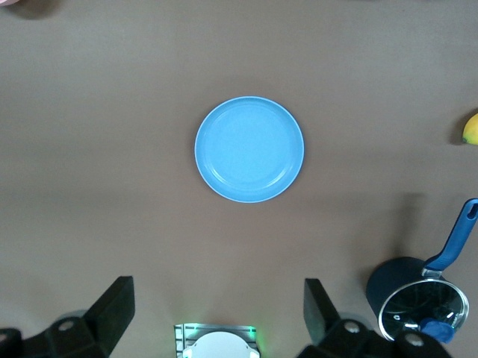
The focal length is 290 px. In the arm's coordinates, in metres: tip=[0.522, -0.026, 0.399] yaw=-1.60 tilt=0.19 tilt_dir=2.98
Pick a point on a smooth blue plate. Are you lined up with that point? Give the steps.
Smooth blue plate: pixel (249, 149)
Going straight down, the gripper lands at: (238, 149)
Offset right in the picture ≈ 0.021 m
Offset up in the picture ≈ 0.000 m
Picture right, in the arm's axes = (cos(yaw), sin(yaw)) = (cos(-1.60), sin(-1.60)) = (-0.029, -1.000)
Picture up, in the arm's axes = (-sin(yaw), cos(yaw)) = (1.000, -0.029)
Move = offset right × picture right + offset up × picture up = 0.021 × (-0.029, -1.000) + 0.000 × (1.000, -0.029) = (-0.001, -0.021) m
Target = tip + move = (0.522, -0.026) + (-0.001, -0.021) = (0.521, -0.047) m
Length of the move = √((-0.001)² + (-0.021)²) = 0.021 m
Lined up (within 0.02 m)? 0.021 ≥ 0.02, so no
